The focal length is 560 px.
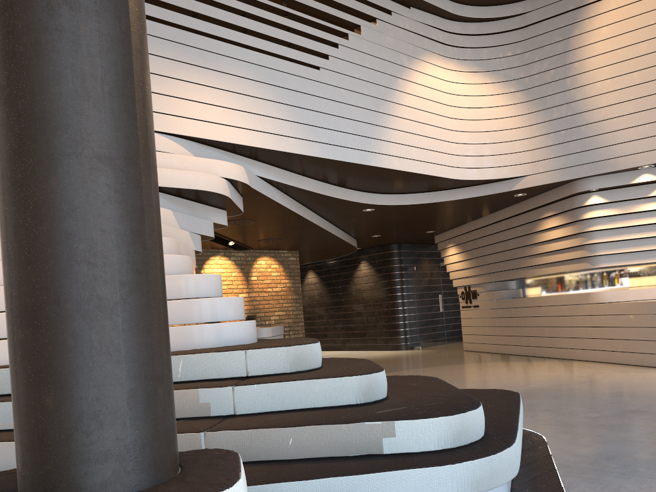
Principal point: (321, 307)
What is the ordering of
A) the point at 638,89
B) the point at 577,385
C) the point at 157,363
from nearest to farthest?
the point at 157,363, the point at 577,385, the point at 638,89

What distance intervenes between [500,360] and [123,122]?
9.49m

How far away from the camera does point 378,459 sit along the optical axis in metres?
2.68

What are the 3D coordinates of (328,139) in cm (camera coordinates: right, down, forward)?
(8, -196, 662)

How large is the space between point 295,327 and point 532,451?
345 inches

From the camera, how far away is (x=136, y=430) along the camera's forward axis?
4.26 feet

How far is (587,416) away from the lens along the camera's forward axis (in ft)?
16.2

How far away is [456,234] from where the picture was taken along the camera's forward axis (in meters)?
12.2

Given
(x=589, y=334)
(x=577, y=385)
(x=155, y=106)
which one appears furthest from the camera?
(x=589, y=334)

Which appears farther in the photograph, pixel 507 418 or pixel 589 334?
pixel 589 334

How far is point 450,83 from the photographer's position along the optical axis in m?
8.26

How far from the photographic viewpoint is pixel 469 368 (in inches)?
362

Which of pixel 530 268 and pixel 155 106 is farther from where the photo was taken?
pixel 530 268

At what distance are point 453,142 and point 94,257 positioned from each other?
776 centimetres

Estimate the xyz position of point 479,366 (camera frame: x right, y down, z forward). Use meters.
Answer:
(2.62, 0.99, 9.36)

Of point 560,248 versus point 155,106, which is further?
point 560,248

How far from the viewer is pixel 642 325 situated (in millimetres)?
7785

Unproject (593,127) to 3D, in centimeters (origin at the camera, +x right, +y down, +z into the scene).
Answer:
(376, -248, 780)

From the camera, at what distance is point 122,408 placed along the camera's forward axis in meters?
1.28

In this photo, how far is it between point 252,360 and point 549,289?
8.20m

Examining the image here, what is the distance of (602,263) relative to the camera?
8.48 m

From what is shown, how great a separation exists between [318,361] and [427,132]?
533 centimetres

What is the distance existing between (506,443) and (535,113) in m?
6.84
